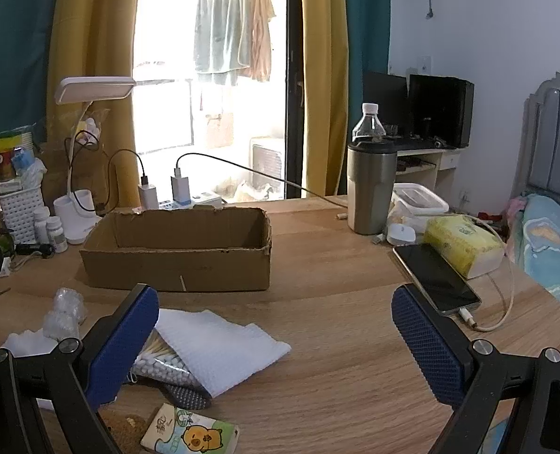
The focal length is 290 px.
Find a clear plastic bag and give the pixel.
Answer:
(67, 308)

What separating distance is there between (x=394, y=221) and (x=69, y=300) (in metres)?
0.522

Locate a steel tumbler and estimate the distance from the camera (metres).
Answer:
[370,190], 0.469 metres

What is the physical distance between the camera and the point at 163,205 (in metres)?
0.564

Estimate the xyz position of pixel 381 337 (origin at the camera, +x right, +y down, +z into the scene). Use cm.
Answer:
(11.3, 12.5, 29.3)

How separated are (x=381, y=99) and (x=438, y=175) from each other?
0.629m

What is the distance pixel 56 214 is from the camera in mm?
445

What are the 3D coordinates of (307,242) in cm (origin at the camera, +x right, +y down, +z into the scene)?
(4.7, 2.7, 49.1)

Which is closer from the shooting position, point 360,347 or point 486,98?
point 360,347

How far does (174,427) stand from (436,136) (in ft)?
6.508

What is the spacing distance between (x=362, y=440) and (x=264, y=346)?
13.2cm

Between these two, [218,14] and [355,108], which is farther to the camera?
[218,14]

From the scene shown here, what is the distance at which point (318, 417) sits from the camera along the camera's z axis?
0.211 m

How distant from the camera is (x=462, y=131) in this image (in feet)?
4.988

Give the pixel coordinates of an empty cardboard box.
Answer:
(180, 251)

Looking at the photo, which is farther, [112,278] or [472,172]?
[472,172]

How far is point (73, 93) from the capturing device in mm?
309

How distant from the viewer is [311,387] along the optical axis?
0.241m

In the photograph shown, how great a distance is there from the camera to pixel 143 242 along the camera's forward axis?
448 mm

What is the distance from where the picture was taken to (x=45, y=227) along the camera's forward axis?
0.402 meters
